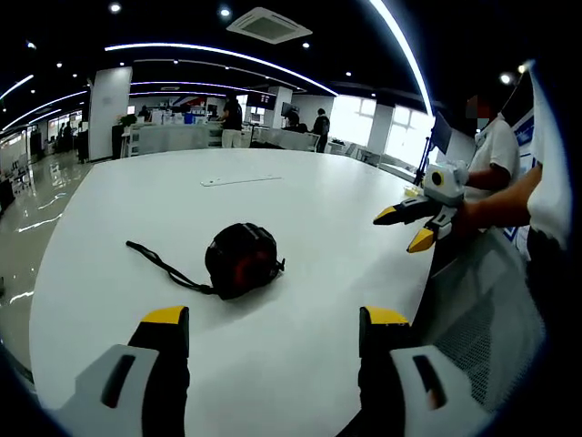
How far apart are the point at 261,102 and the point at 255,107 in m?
0.30

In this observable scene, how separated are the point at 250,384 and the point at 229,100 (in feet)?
10.92

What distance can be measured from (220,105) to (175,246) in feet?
24.38

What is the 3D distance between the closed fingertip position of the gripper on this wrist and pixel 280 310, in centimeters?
11.5

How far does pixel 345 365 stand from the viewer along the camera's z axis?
158 mm

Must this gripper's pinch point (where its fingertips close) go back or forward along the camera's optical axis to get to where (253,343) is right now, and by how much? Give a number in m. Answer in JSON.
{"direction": "forward", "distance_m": 0.057}

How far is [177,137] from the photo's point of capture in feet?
3.05

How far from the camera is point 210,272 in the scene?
8.29 inches

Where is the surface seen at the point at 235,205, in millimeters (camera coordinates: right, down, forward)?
(-113, -39, 446)

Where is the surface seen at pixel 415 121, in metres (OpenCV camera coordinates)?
(3.919, -2.973, 4.132)

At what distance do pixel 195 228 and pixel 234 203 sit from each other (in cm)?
14.1

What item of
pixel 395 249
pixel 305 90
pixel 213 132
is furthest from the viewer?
pixel 305 90

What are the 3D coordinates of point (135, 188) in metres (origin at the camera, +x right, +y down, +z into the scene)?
(-0.433, -0.098, 0.436)

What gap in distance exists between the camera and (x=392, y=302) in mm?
249

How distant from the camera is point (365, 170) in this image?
54.49 inches

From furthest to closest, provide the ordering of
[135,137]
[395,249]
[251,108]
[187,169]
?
[251,108]
[135,137]
[187,169]
[395,249]

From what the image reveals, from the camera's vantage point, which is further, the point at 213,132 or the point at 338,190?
the point at 213,132

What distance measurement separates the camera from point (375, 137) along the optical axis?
16.783ft

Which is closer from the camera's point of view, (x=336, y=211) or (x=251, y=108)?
(x=336, y=211)

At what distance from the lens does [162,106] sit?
4.95 meters

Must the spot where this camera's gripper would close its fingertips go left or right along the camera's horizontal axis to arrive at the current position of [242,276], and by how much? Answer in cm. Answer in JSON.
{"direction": "left", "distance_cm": 4.9}

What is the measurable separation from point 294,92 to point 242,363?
8.19 meters

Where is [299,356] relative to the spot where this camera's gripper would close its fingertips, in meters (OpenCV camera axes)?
(0.014, 0.084, 0.051)

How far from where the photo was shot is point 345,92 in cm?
539.3

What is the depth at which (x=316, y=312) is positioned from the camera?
0.22 meters

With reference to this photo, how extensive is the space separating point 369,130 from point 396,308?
6423 mm

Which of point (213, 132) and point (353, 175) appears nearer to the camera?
point (353, 175)
